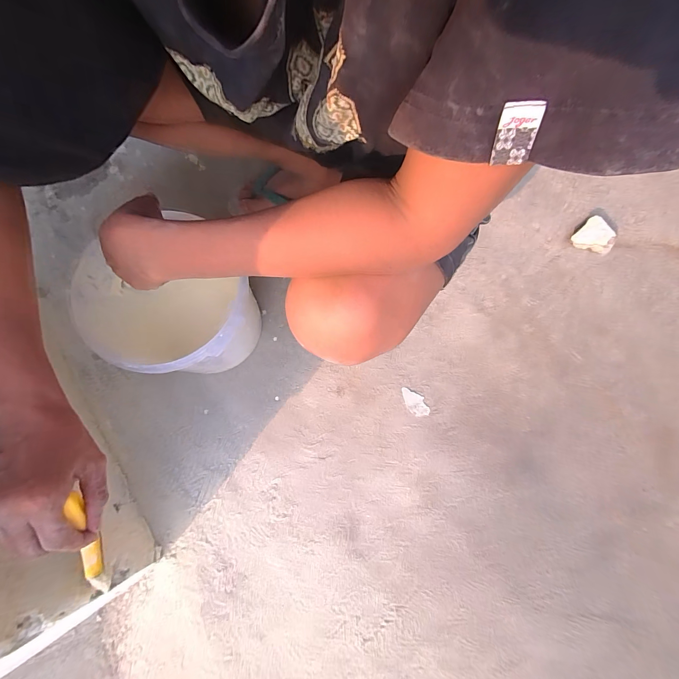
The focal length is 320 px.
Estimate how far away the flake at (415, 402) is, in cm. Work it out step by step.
Opposite edges: (406, 387), (422, 417)
True size ≈ 6.0 cm
Apparent size = √((422 - 406)² + (417 - 387)²) = 34 px
Depth = focal length × true size / apparent size = 320 × 6.0 / 34 = 56.5 cm
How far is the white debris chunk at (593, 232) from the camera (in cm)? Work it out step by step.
Opposite edges: (602, 217), (574, 247)
True size ≈ 8.2 cm
Apparent size = √((602 - 574)² + (247 - 217)²) = 41 px
Depth = focal length × true size / apparent size = 320 × 8.2 / 41 = 64.0 cm
